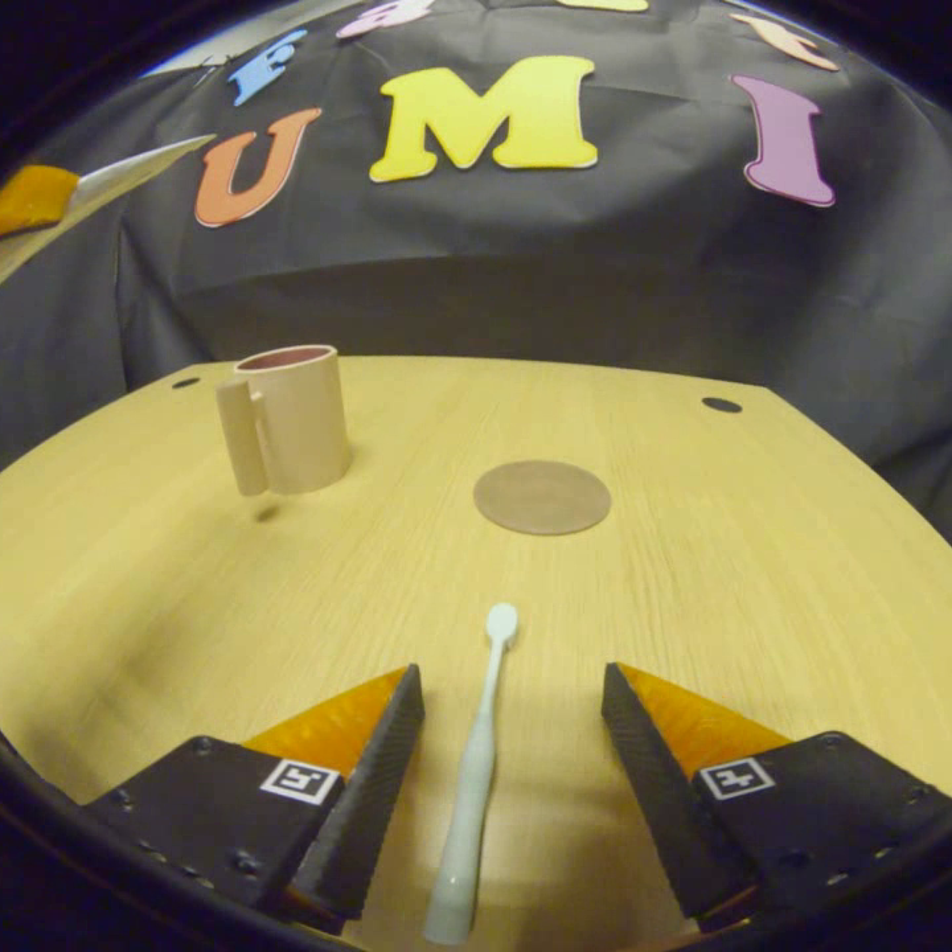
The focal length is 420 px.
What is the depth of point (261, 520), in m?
0.245
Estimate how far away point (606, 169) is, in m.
0.410
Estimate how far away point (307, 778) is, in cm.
6.3
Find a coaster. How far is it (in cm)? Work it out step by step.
Location: (541, 497)
Edges: (474, 498), (610, 498)
Span in pixels = 610 - 474 = 136 px
Actual span ≈ 9.2 cm
Depth = focal length · actual span / span in pixels = 420 · 9.2 / 136 = 28.4 cm
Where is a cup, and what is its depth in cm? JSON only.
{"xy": [286, 419], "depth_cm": 23.8}
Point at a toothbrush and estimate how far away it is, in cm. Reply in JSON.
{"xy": [476, 767], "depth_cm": 11.3}
